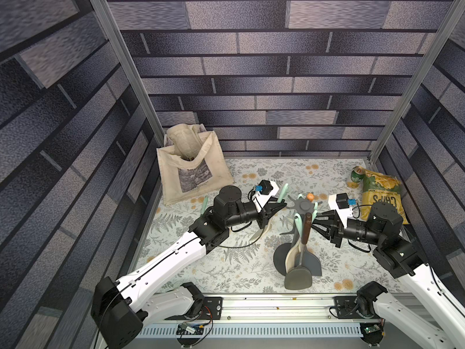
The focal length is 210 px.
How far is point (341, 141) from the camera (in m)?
1.20
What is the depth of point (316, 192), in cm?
108.7
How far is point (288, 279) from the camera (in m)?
0.71
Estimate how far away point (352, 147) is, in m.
1.23
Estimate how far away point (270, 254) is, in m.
0.88
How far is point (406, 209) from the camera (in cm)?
98.6
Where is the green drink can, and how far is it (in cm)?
(358, 172), 102.2 cm
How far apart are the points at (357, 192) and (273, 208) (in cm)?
66.0
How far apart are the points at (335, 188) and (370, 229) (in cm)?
58.0
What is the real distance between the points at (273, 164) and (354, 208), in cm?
69.8
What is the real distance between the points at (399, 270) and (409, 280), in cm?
2.7
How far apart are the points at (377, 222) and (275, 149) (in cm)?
80.2
